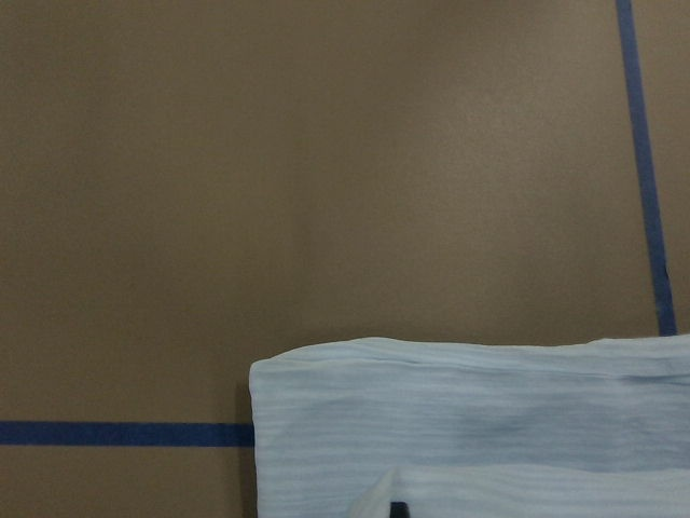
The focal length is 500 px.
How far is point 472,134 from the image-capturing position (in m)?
0.265

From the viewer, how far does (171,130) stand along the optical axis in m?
0.249

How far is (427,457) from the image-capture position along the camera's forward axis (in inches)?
8.53

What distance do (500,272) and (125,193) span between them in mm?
187

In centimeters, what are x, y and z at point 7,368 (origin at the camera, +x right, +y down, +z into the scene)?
(-14.8, 4.7, 21.9)

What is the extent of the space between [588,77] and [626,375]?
0.533ft

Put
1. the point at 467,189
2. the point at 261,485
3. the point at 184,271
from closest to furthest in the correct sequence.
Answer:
the point at 261,485 → the point at 184,271 → the point at 467,189

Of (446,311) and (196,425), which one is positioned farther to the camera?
(446,311)

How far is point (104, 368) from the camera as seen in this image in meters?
0.222

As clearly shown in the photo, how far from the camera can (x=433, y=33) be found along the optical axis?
27.5cm

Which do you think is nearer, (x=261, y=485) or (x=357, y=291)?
(x=261, y=485)

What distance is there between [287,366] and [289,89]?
14.1 centimetres

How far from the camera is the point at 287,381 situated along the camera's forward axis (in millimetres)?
218

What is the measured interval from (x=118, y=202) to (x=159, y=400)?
95 mm

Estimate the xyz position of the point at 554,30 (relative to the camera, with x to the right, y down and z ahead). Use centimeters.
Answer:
(11.8, -13.1, 28.3)

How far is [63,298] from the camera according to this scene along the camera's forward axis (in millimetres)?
227

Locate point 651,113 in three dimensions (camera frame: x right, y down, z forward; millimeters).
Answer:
(170, -82, 278)

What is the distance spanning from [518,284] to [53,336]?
0.719ft

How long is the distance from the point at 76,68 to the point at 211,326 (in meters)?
0.148

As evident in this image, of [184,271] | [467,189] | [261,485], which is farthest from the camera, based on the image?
[467,189]

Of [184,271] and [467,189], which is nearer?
[184,271]

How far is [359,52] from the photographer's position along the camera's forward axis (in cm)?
26.8

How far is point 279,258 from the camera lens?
0.791 ft
